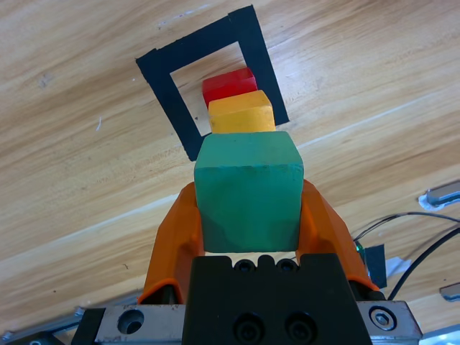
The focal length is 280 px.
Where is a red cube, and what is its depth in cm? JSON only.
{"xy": [228, 85], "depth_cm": 20.6}
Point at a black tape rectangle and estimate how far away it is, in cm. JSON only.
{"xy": [162, 68], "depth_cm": 23.5}
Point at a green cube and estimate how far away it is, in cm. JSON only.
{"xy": [248, 194], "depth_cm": 11.5}
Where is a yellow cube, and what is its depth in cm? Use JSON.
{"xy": [241, 113], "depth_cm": 17.6}
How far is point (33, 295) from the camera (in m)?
0.36
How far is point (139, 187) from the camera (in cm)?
29.2
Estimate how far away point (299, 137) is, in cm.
27.4
